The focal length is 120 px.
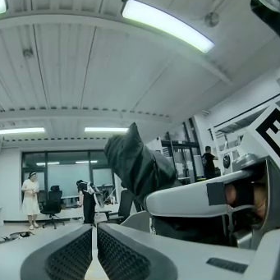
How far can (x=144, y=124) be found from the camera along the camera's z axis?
4.21 metres

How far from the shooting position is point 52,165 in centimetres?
360.9

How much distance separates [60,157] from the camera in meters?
3.85

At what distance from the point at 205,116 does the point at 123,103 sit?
23.151 ft

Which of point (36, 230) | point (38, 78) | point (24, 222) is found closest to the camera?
point (38, 78)

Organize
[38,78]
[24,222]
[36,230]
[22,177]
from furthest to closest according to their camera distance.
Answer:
[22,177] > [24,222] > [36,230] > [38,78]

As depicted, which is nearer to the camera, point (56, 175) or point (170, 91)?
point (170, 91)

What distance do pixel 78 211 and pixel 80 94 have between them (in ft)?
11.78

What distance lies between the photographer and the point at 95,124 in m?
3.52

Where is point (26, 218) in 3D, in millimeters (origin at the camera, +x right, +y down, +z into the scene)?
(-3394, 2456, 2259)

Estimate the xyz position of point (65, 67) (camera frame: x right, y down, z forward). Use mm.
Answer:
(-1059, -1196, 1605)

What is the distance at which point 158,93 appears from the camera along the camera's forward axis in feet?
9.46

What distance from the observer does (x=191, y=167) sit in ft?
23.30

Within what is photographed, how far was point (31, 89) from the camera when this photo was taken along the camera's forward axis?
5.350 feet

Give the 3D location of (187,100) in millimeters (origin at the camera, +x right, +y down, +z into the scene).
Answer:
(1267, -1031, 3382)

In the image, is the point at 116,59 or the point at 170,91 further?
the point at 170,91

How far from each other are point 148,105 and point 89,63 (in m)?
1.83

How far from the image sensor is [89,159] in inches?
173.00

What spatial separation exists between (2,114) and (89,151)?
10.637ft

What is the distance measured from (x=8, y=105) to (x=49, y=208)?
9.985 ft

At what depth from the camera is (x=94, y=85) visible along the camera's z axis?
2167 mm

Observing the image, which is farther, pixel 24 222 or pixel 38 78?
pixel 24 222

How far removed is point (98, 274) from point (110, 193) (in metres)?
4.42
